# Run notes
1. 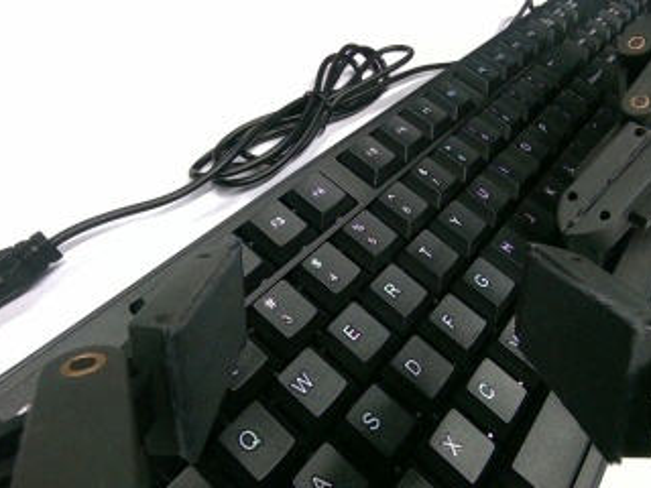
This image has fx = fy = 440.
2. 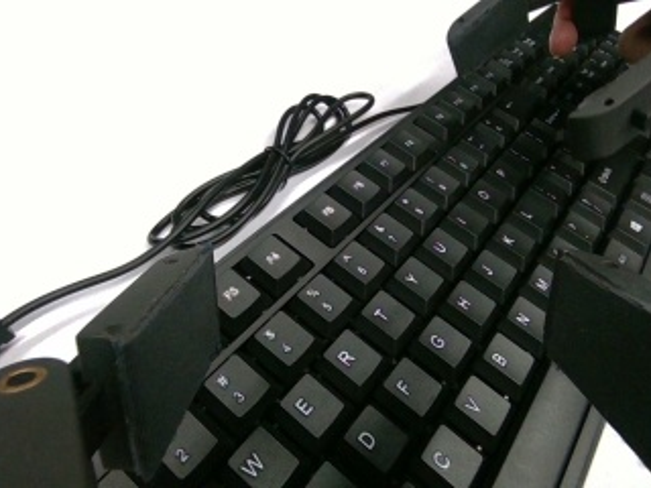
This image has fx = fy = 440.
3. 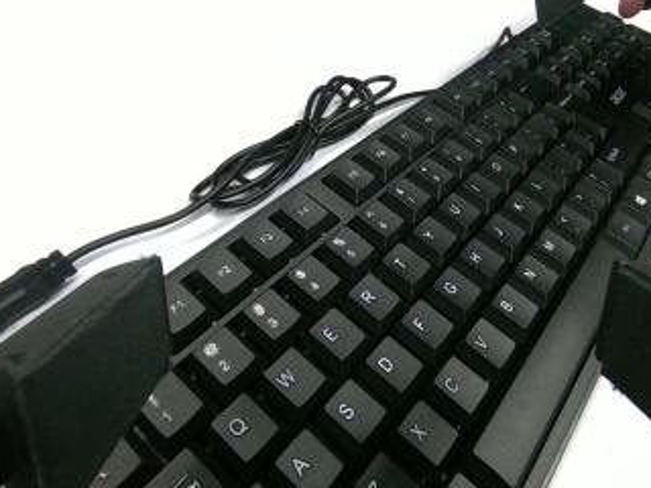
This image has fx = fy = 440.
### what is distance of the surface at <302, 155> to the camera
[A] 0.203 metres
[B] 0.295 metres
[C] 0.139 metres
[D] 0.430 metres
A

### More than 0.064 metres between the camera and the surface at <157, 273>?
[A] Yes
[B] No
A

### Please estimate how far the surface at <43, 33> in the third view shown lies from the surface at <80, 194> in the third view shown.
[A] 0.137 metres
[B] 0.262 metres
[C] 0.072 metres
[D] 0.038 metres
A

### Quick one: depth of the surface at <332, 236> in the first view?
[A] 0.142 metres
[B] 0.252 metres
A

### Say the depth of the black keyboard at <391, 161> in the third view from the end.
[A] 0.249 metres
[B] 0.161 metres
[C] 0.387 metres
B

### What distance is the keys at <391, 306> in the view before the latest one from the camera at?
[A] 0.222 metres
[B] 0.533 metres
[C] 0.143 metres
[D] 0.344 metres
C

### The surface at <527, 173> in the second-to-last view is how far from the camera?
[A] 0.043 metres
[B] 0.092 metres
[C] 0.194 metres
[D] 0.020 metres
C

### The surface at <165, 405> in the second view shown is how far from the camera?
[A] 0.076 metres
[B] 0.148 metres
A

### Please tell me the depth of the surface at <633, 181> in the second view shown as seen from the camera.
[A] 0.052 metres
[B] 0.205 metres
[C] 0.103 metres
B

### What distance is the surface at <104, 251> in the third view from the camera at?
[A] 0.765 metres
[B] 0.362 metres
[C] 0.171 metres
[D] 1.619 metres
C

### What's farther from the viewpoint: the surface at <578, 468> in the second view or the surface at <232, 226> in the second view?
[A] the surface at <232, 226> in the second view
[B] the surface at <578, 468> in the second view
A

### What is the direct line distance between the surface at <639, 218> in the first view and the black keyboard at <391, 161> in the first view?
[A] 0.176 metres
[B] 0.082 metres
B

